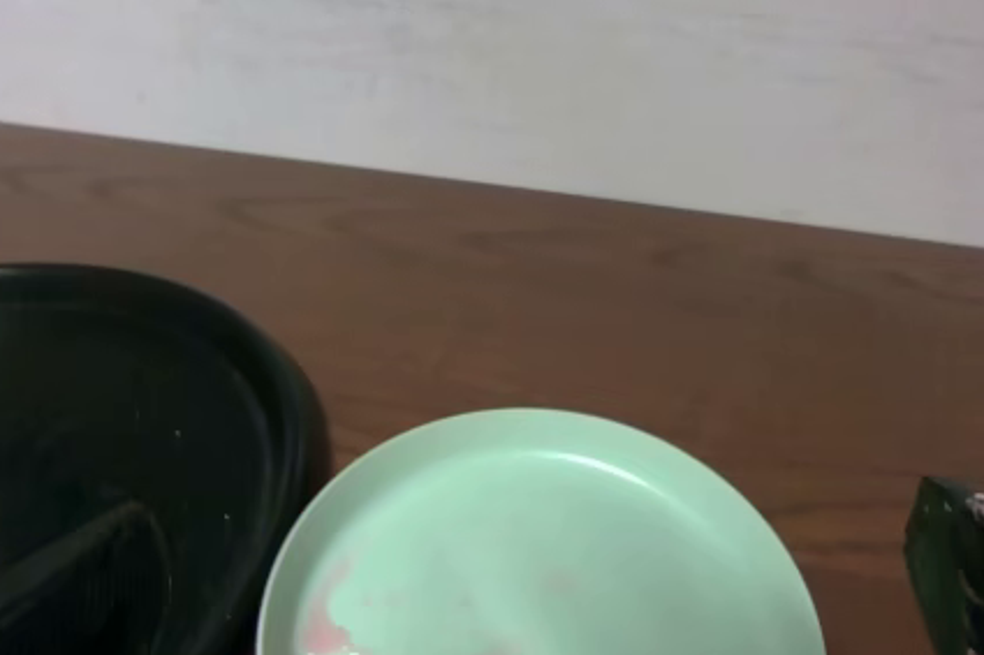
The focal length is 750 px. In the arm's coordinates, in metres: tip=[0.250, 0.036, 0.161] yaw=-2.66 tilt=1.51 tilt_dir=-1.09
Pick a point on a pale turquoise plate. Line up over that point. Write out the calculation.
Pale turquoise plate: pixel (529, 558)
Going straight down, the gripper lands: below the picture
Error right in the picture ≈ 0.012 m
Error up in the picture ≈ 0.138 m
Picture right, in the arm's axes = (cos(yaw), sin(yaw)) = (cos(-2.66), sin(-2.66)) = (-0.886, -0.463)
Picture up, in the arm's axes = (-sin(yaw), cos(yaw)) = (0.463, -0.886)
Move = error right * picture right + error up * picture up = 0.012 * (-0.886, -0.463) + 0.138 * (0.463, -0.886) = (0.053, -0.128) m
Goal = tip + move = (0.250, 0.036) + (0.053, -0.128) = (0.303, -0.092) m
Length of the move = sqrt(0.053^2 + (-0.128)^2) = 0.139 m
Lined up before moving (within 0.02 m)? 0.139 >= 0.02, so no
